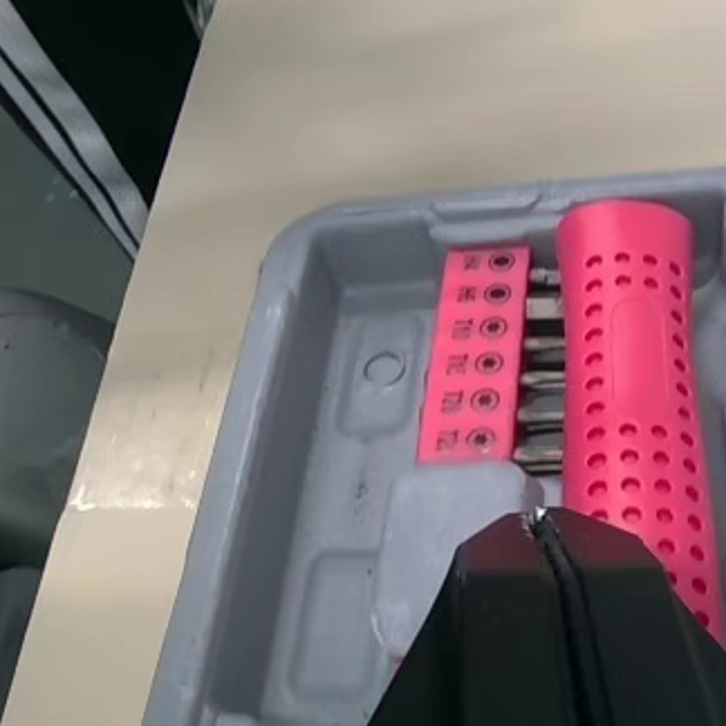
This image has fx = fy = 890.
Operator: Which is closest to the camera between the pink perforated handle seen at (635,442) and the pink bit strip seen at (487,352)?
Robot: pink perforated handle
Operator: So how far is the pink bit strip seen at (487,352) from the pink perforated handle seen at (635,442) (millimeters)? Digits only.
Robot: 35
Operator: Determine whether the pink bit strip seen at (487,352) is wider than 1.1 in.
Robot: no
